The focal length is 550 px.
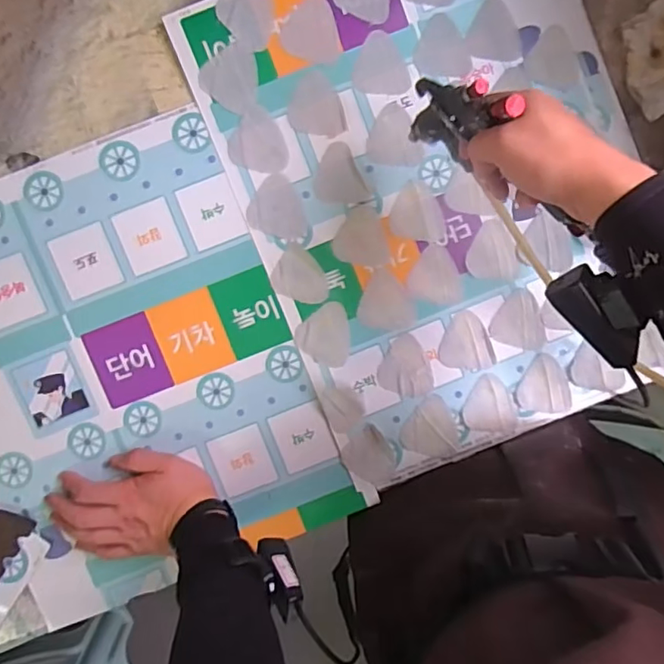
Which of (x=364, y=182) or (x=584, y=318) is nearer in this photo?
(x=584, y=318)

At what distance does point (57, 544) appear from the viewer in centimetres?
61.3

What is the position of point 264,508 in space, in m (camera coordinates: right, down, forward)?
(-0.073, 0.185, 0.602)

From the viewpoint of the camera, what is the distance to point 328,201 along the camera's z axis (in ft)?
1.806

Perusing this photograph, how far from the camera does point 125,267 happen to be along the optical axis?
55.2 centimetres

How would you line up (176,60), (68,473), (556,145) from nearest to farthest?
(556,145)
(176,60)
(68,473)

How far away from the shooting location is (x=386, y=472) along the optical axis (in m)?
0.613

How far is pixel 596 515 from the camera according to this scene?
464 millimetres

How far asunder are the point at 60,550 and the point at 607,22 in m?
0.806

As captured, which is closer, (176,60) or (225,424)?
(176,60)

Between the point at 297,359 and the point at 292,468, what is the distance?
0.387 ft

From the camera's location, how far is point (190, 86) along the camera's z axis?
51.6 centimetres

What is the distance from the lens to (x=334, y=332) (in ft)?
1.904

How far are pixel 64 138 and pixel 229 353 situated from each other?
27.5 centimetres

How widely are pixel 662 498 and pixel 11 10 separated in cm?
71.4

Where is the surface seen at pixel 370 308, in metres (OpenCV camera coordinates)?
(0.039, -0.026, 0.577)

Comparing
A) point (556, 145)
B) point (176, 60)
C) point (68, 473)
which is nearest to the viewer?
point (556, 145)

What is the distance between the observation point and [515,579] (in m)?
0.421

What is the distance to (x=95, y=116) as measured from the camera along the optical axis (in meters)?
0.516

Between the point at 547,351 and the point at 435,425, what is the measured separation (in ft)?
0.462

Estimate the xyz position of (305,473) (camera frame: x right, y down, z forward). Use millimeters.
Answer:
(-30, 150, 606)

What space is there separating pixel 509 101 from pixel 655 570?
0.345 m

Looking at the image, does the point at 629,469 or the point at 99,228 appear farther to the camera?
the point at 629,469
